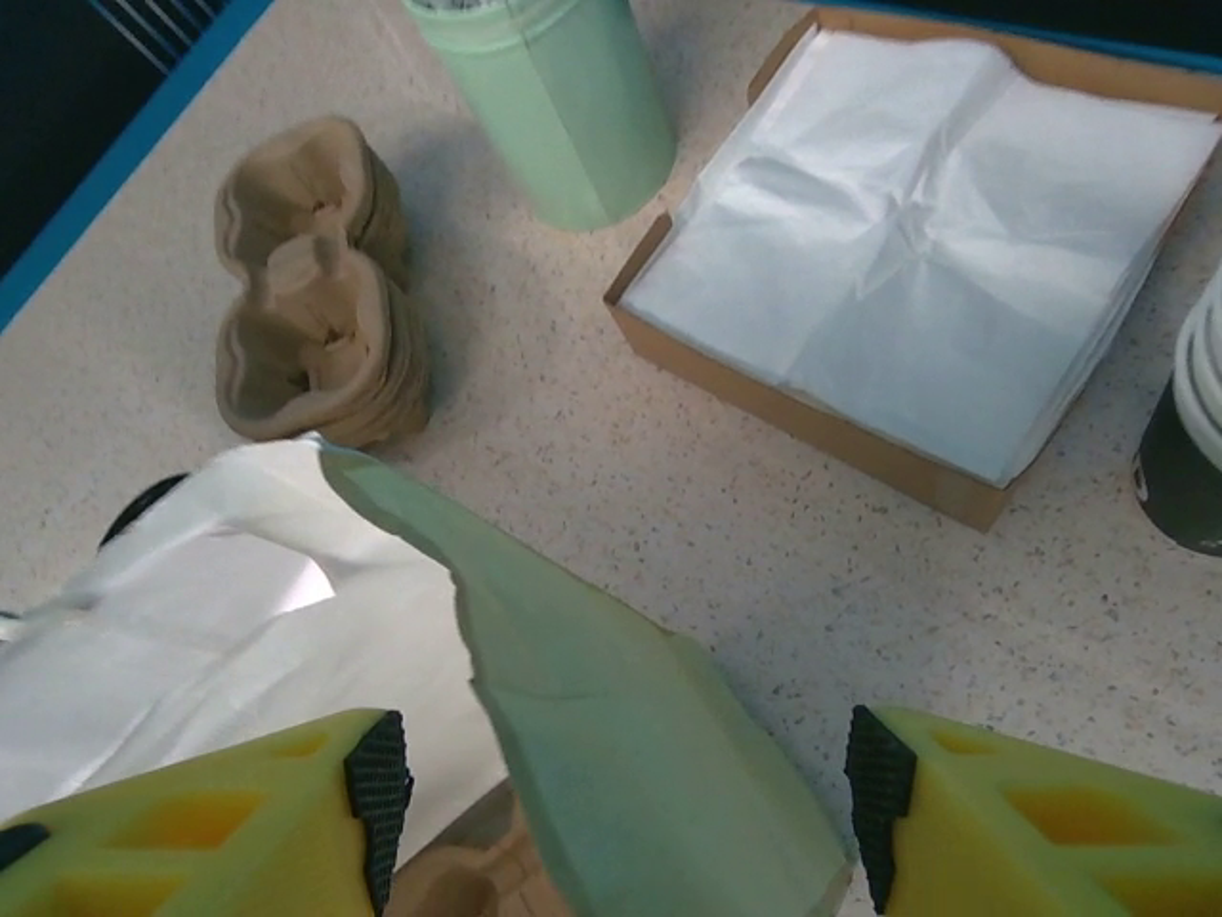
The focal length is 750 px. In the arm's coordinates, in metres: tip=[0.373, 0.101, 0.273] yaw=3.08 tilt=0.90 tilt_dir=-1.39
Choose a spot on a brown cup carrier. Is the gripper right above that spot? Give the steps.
Brown cup carrier: at (319, 344)
Spot straight below the gripper: (799, 772)
Offset right in the picture: about -0.255 m
Offset up in the picture: about 0.242 m
Picture right, in the arm's axes = (cos(yaw), sin(yaw)) = (cos(3.08), sin(3.08)) = (-0.998, 0.062)
Picture up, in the arm's axes = (-sin(yaw), cos(yaw)) = (-0.062, -0.998)
Move = offset right * picture right + offset up * picture up = -0.255 * (-0.998, 0.062) + 0.242 * (-0.062, -0.998) = (0.239, -0.257) m
Goal = tip + move = (0.373, 0.101) + (0.239, -0.257) = (0.612, -0.156) m
Distance to move = sqrt(0.239^2 + (-0.257)^2) = 0.351 m
Lined up (within 0.02 m)? 0.351 >= 0.02, so no
